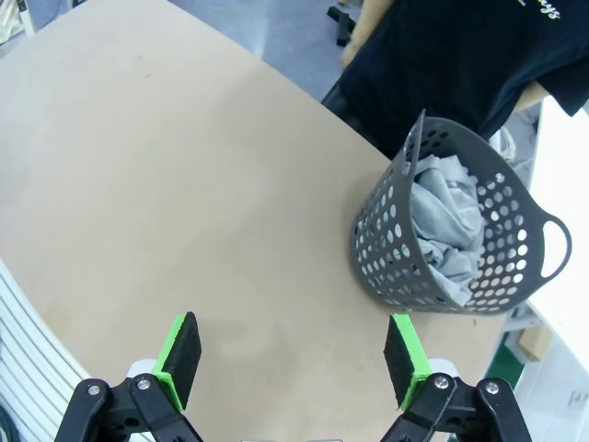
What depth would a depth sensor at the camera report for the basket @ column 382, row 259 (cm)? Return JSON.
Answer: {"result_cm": 39.3}
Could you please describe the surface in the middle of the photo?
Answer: It is a plain, smooth, beige tabletop with mostly empty space.
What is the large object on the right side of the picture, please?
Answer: A grey perforated laundry basket
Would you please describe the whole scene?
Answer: A grey perforated basket holding crumpled light grey fabric sits at the right side of a mostly bare beige table. A person in a dark T-shirt stands at the table's far edge, and two black gripper fingers with bright green edges reach in from the bottom. A white ridged surface is visible at the lower left.
